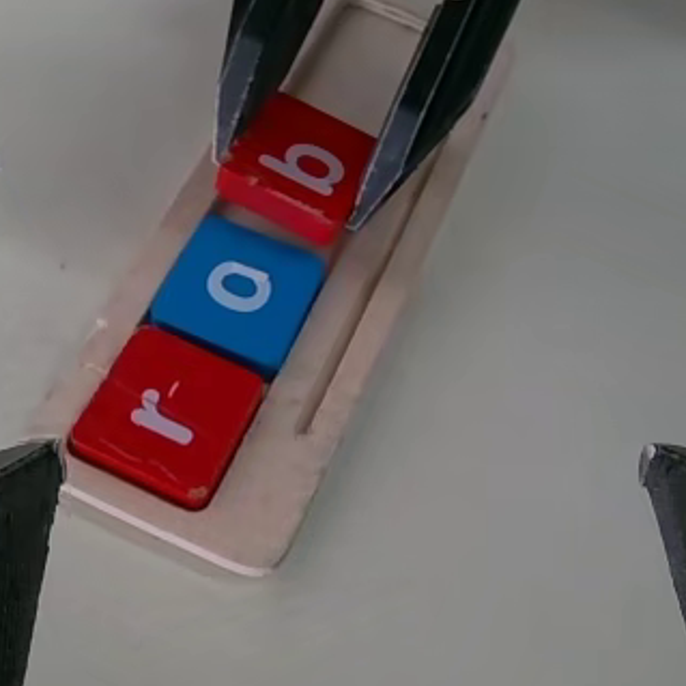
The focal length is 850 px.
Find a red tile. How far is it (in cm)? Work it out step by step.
Pixel: (164, 424)
Endpoints: (102, 383), (235, 450)
Apparent size = √((235 − 102)² + (450 − 383)²) = 149 px
Real size ≈ 3.1 cm
Distance = focal length × real size ÷ apparent size = 850 × 3.1 ÷ 149 = 17.7 cm
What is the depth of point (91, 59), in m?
0.228
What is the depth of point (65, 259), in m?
0.200
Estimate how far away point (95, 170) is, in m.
0.213
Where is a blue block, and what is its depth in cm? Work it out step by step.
Pixel: (237, 295)
Endpoints: (176, 262), (302, 322)
Apparent size = √((302 − 176)² + (322 − 262)²) = 140 px
Real size ≈ 3.1 cm
Distance = focal length × real size ÷ apparent size = 850 × 3.1 ÷ 140 = 18.8 cm
